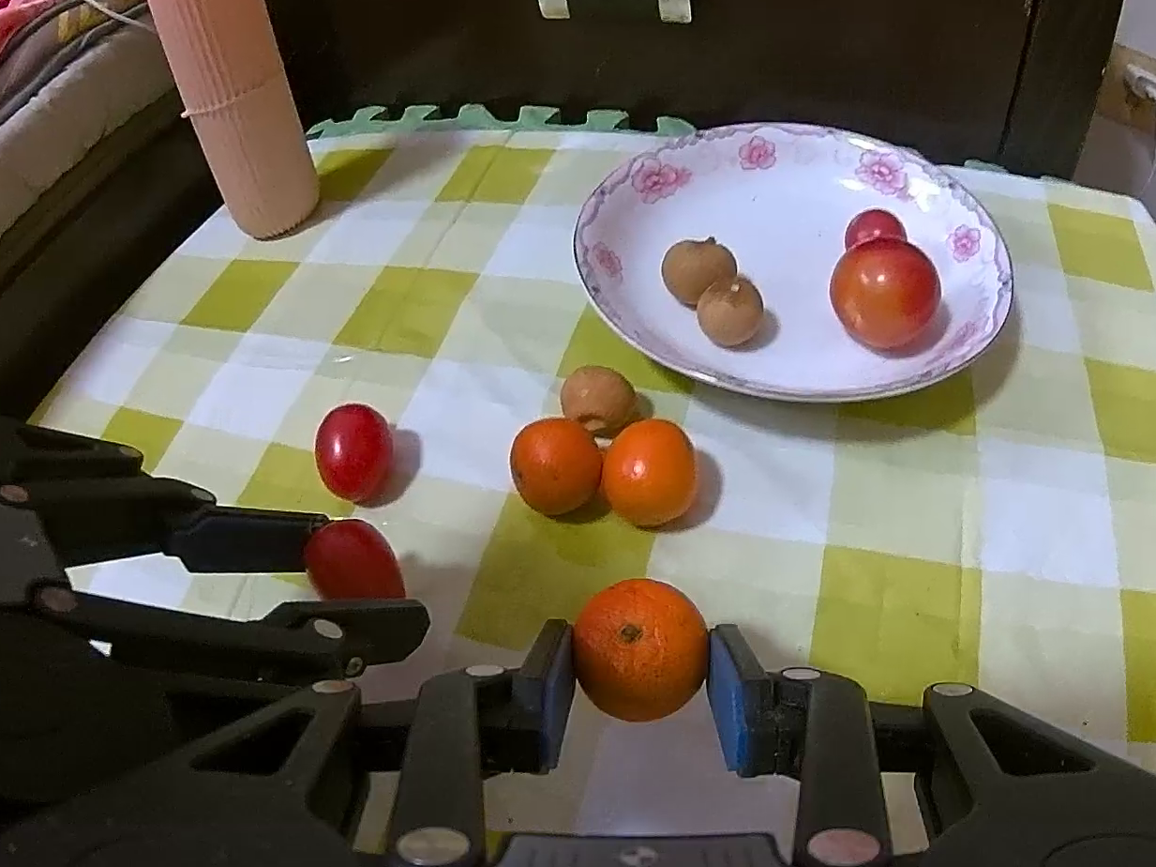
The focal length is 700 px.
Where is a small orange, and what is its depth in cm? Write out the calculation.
Pixel: (638, 636)
Opposite edges: (640, 579), (640, 721)
Size in the image = 721 − 579 = 142 px
Actual size ≈ 2.9 cm
Distance = focal length × actual size ÷ size in the image = 700 × 2.9 ÷ 142 = 14.3 cm
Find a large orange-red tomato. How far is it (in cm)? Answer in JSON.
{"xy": [883, 284], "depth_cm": 24.0}
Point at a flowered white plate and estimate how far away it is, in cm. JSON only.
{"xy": [773, 191], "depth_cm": 32.5}
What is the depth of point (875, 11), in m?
0.300
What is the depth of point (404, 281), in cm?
32.3
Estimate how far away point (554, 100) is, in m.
0.407
